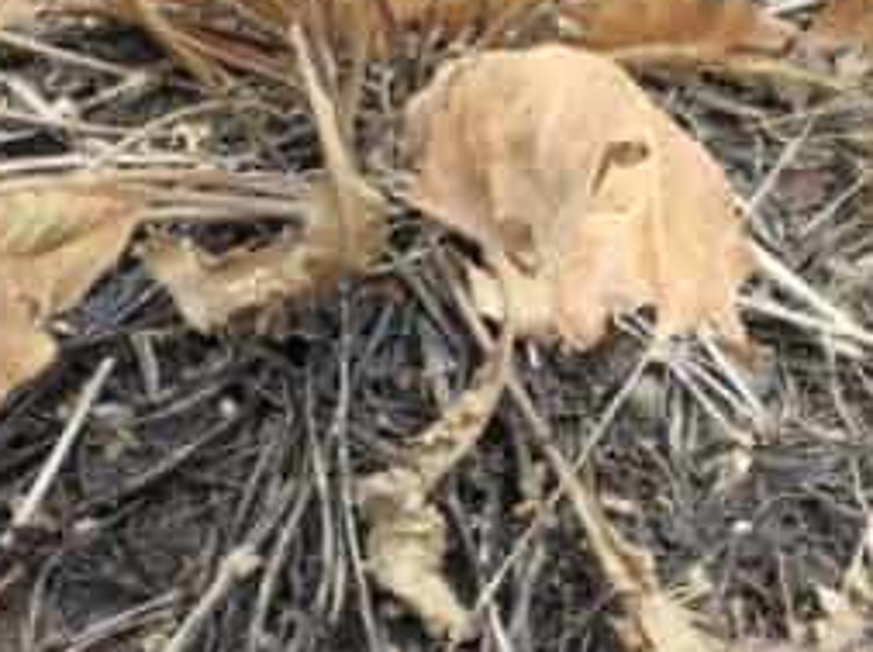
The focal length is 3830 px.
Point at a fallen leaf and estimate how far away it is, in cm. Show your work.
Position in the image: (577, 194)
Edge pixels: (429, 84), (743, 336)
Size in the image = sqrt((743 - 429)^2 + (336 - 84)^2) = 403 px
True size ≈ 10.8 cm
Depth = focal length * true size / size in the image = 3830 * 10.8 / 403 = 102.6 cm
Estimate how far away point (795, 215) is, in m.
1.31
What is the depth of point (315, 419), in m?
1.20
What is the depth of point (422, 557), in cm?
115.3
